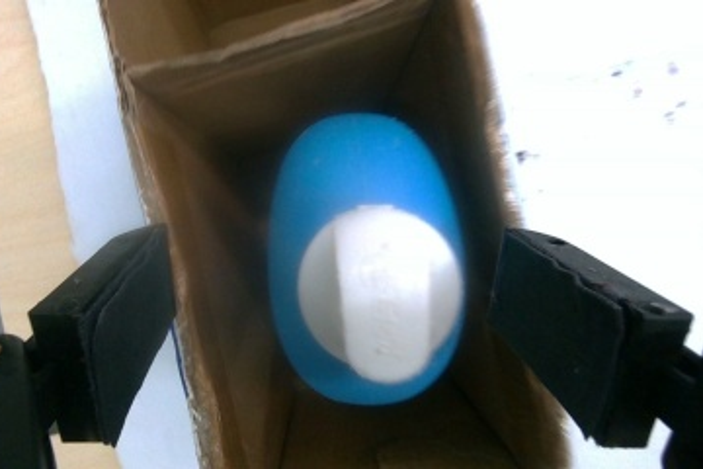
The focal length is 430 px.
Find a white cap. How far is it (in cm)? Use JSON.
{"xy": [381, 282], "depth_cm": 8.1}
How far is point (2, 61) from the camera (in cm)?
31.8
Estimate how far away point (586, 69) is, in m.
0.261
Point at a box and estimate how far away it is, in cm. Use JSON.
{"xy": [237, 69], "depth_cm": 12.9}
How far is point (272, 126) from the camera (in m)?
0.192
